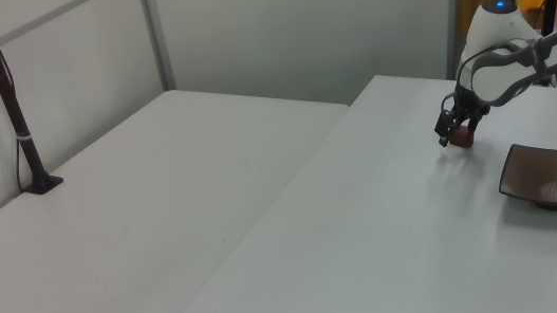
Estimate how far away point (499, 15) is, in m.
1.24
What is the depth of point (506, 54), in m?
1.20
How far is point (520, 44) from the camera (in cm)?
123.5
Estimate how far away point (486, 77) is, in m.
1.21
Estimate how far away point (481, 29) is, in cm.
126.7
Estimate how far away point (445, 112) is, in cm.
142.8
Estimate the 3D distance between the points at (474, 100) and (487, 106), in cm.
11.1
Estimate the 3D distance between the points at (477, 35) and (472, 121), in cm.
28.2
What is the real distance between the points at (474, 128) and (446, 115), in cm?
14.1
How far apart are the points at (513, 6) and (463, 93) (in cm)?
21.0
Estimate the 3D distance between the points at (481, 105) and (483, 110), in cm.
10.1
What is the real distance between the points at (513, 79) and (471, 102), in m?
0.22
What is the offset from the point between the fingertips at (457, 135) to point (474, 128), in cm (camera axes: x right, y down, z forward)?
4.2, -1.9, 0.7
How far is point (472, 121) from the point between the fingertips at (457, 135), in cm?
5.1
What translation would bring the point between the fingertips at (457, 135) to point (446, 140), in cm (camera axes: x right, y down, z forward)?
-3.2, 1.7, -3.9
